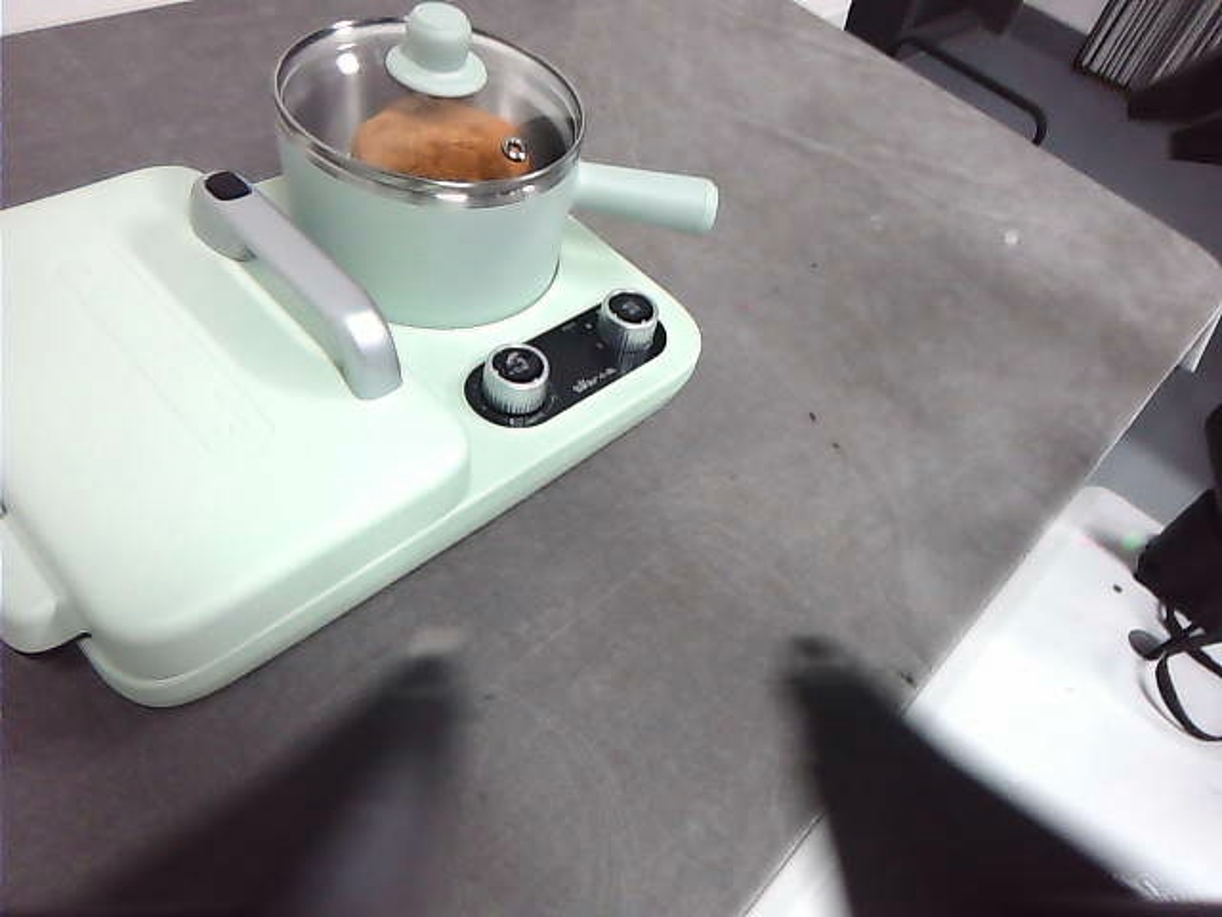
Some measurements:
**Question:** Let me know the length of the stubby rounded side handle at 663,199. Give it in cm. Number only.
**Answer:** 7.9

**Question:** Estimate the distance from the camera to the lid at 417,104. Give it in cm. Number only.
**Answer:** 43.7

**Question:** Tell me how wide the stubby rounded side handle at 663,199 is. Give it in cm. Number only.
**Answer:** 2.8

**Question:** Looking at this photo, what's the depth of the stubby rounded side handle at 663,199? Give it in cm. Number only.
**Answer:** 49.0

